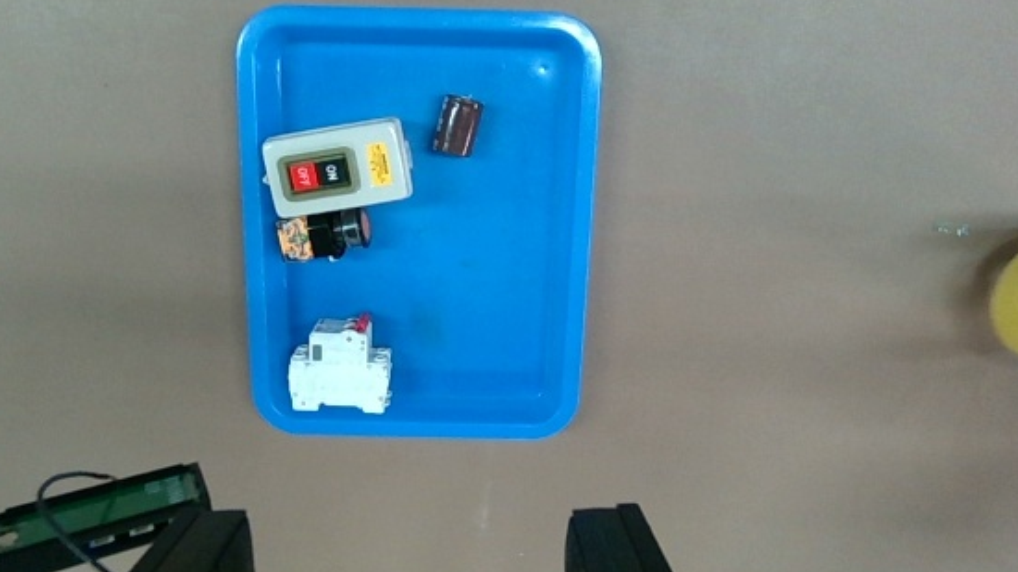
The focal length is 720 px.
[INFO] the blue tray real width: 26.0cm
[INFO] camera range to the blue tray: 58.3cm
